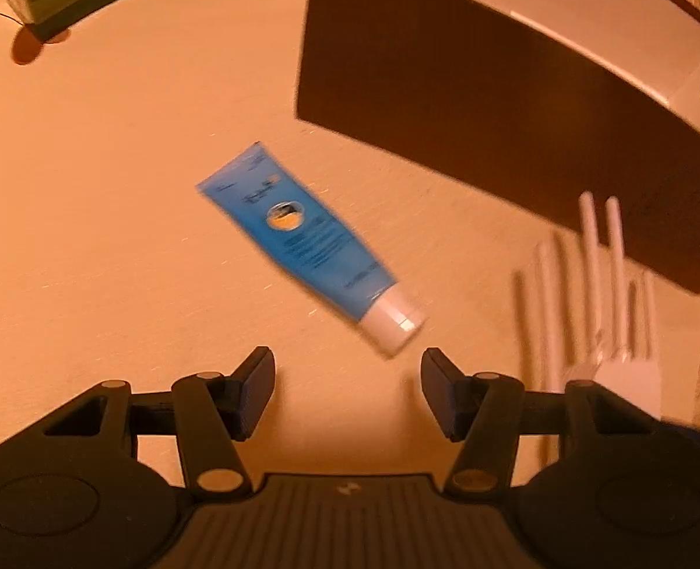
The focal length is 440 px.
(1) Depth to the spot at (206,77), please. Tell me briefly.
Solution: The spot at (206,77) sits 25.8cm from the camera.
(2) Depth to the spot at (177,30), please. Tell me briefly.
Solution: The spot at (177,30) sits 27.0cm from the camera.
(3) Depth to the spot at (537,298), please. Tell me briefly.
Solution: The spot at (537,298) sits 24.2cm from the camera.
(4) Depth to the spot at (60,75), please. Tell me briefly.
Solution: The spot at (60,75) sits 24.0cm from the camera.
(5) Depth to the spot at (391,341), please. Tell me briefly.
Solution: The spot at (391,341) sits 20.1cm from the camera.
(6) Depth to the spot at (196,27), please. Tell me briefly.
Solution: The spot at (196,27) sits 27.4cm from the camera.
